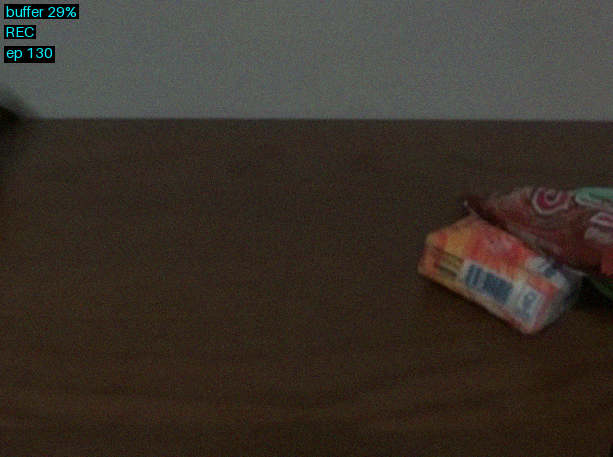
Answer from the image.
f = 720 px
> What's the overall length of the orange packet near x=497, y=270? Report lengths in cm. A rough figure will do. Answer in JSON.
{"result_cm": 8}
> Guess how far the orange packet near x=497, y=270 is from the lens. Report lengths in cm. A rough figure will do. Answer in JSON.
{"result_cm": 38}
